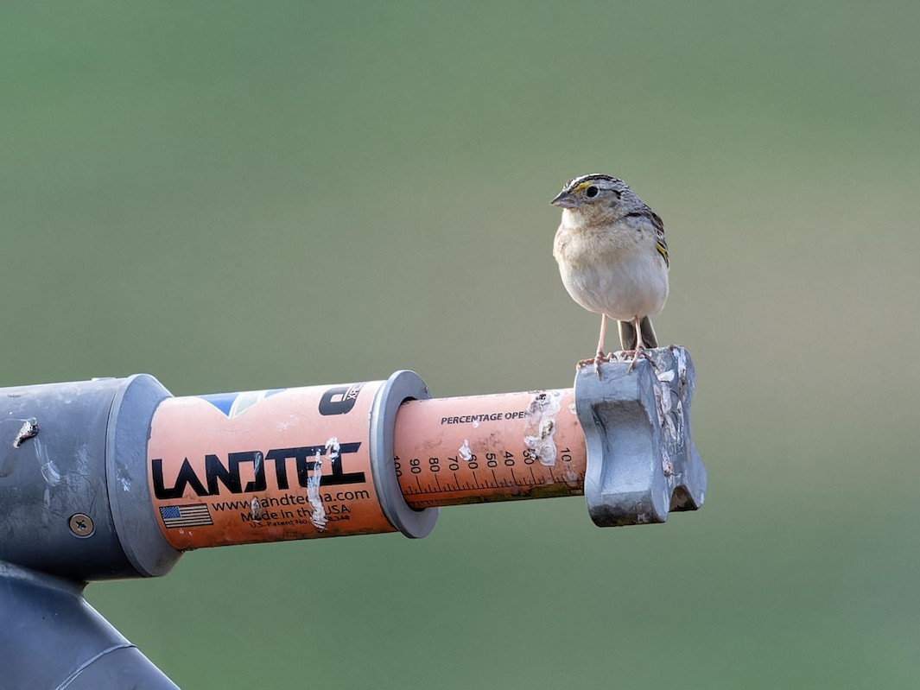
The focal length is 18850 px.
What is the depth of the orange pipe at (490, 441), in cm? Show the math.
Opposite edges: (393, 453), (585, 438)
Physical size: about 7.5 cm
Size in pixels = sqrt((585 - 393)^2 + (453 - 438)^2) = 193 px
Distance = focal length * physical size / size in pixels = 18850 * 7.5 / 193 = 732.5 cm
